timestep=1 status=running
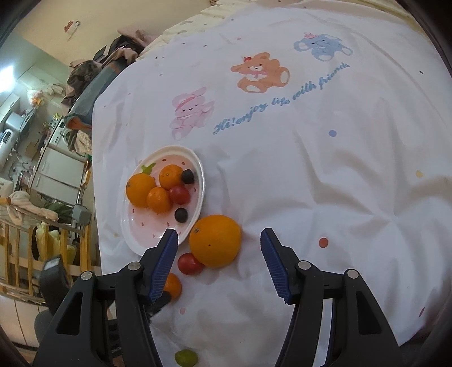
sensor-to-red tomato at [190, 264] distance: 8.1 inches.
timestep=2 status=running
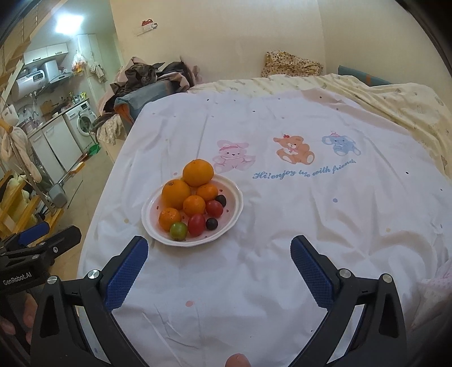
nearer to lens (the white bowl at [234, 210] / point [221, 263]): Point [221, 263].
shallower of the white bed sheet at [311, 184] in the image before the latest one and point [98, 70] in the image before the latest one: The white bed sheet at [311, 184] in the image before the latest one.
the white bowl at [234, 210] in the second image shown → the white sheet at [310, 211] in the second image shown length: 5.5 inches.
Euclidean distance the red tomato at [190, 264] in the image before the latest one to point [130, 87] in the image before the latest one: 25.9 inches.
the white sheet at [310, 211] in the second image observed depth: 11.1 inches.
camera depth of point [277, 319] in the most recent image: 6.1 inches.
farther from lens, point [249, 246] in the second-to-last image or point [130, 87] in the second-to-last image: Point [130, 87] in the second-to-last image.
